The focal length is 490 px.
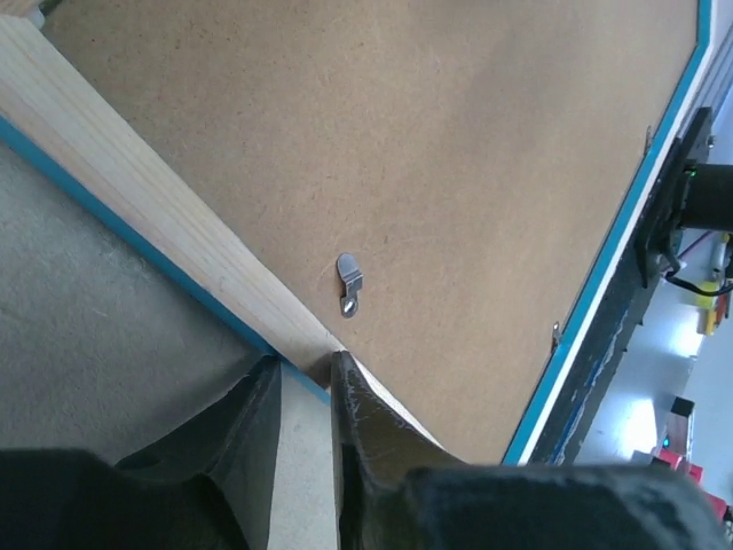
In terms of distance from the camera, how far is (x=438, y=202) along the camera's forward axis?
0.197m

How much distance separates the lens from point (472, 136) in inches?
8.01

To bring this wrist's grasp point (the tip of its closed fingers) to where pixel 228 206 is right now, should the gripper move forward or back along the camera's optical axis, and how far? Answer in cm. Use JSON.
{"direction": "back", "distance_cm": 2.0}

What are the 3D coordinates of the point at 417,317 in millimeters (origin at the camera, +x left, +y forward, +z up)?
(-20, 203, -18)

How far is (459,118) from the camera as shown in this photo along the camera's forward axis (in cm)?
19.3

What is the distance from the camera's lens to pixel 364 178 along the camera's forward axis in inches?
6.43

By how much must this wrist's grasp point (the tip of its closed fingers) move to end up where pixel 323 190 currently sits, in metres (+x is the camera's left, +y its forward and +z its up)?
(-0.005, 0.004, 0.052)

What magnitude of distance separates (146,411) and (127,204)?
5.8cm

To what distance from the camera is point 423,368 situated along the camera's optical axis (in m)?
0.216

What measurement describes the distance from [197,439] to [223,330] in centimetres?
6.2

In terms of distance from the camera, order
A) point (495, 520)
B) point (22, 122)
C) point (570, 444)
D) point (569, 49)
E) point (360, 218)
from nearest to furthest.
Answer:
point (495, 520) < point (22, 122) < point (360, 218) < point (569, 49) < point (570, 444)

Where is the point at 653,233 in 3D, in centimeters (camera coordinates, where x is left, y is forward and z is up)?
(-25.7, 45.8, 3.7)

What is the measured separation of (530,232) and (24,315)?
0.231 meters

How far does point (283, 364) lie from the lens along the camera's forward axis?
0.152m

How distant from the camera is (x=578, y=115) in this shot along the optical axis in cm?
27.5

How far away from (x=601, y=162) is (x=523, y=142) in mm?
110

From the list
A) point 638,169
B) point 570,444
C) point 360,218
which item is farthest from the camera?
point 570,444

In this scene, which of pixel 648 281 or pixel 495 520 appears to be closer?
pixel 495 520

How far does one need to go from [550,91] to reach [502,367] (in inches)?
5.65

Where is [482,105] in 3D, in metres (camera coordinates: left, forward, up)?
(-0.047, 0.203, 0.068)

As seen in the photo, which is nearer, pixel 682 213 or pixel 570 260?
pixel 570 260

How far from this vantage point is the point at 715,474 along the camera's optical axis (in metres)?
2.192

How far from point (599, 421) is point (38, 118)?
0.514 meters

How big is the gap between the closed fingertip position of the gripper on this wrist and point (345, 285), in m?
0.032

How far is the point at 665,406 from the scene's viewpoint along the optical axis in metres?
0.775

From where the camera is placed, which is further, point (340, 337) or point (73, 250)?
point (340, 337)

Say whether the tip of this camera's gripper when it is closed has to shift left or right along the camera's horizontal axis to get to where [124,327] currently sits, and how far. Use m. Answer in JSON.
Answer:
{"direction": "left", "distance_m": 0.041}
